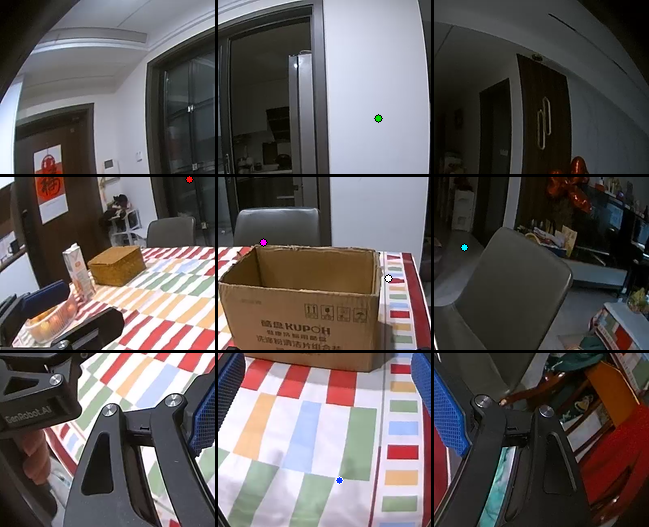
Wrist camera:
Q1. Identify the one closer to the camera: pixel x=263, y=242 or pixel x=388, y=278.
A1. pixel x=388, y=278

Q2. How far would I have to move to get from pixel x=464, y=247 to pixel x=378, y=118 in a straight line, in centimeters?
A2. 215.7

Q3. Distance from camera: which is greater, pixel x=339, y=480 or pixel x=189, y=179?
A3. pixel x=189, y=179

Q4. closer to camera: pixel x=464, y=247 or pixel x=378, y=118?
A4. pixel x=378, y=118

